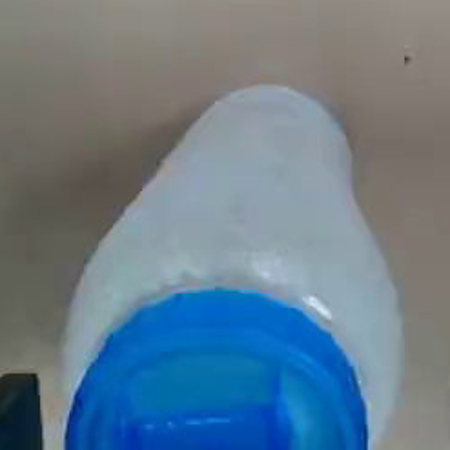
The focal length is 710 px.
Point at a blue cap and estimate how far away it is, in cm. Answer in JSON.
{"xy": [217, 438], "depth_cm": 12.4}
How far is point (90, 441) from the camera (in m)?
0.132
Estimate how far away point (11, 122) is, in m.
0.375
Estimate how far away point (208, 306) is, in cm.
14.3
